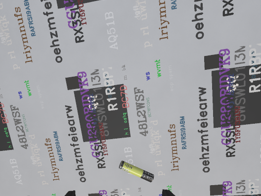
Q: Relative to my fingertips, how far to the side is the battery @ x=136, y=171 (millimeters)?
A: The side offset from the fingertips to the battery @ x=136, y=171 works out to 26 mm right.
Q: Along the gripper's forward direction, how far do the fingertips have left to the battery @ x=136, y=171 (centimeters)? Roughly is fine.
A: Ignoring sideways offset, the battery @ x=136, y=171 is ahead of the fingertips along the gripper's axis by 6 cm.
